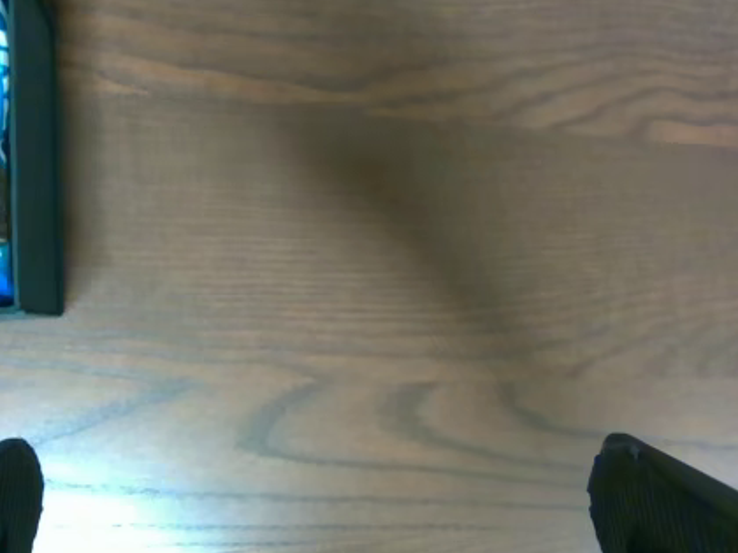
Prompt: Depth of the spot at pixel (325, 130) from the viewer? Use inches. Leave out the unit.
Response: 15.0

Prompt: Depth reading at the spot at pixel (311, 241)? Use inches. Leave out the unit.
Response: 14.5

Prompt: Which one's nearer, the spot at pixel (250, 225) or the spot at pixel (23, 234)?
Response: spot at pixel (23, 234)

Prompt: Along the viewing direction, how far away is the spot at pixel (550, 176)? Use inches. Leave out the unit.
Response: 16.9

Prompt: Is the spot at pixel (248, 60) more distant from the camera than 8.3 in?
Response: Yes.

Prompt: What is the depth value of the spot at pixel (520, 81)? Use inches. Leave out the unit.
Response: 16.9

